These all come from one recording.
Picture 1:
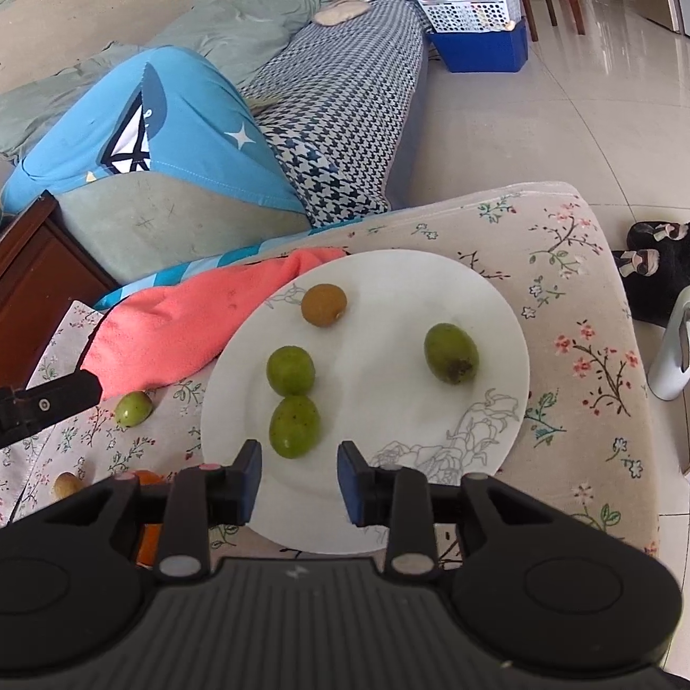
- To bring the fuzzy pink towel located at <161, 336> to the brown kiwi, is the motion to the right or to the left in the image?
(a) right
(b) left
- (a)
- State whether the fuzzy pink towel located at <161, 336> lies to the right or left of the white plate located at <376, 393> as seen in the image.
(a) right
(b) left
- (b)
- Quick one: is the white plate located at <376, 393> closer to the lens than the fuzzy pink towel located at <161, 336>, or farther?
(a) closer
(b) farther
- (a)
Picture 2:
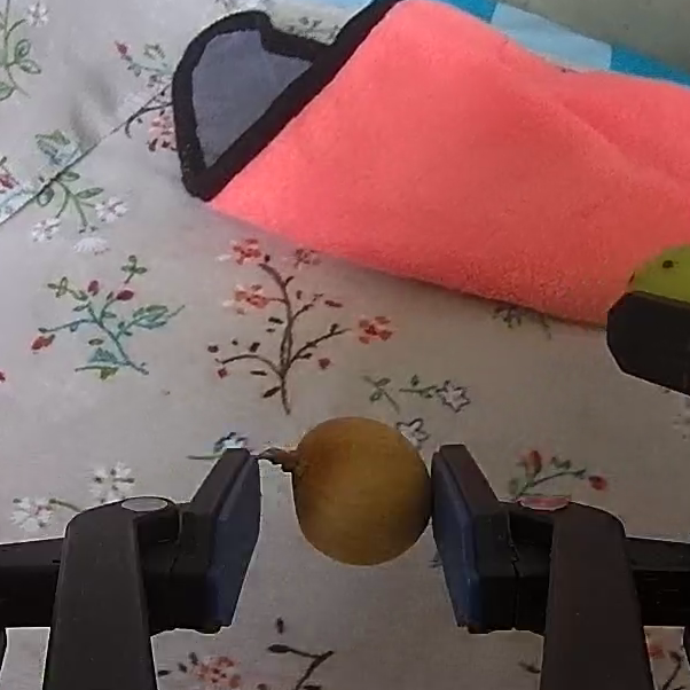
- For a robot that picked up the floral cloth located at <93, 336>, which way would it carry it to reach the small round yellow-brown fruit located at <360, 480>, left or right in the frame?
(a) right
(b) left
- (a)
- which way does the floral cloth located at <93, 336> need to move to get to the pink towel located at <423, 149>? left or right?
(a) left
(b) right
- (b)
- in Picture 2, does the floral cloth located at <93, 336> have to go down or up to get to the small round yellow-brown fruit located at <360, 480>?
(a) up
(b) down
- (b)
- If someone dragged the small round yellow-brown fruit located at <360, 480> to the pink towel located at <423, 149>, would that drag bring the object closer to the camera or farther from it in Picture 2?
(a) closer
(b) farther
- (b)
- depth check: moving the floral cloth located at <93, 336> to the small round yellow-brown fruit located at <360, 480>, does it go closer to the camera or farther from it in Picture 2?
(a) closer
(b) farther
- (a)
